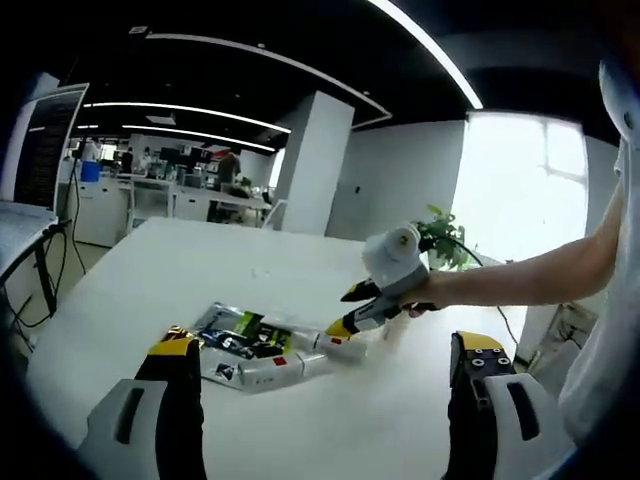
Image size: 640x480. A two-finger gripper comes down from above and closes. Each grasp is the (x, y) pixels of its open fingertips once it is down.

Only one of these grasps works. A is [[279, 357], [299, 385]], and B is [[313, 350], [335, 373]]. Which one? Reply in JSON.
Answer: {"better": "A", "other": "off_balance"}

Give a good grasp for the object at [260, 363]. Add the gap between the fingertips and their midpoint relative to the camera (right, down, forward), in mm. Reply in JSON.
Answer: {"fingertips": [[274, 354], [297, 391]], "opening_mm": 74, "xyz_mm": [-54, 177, 241]}

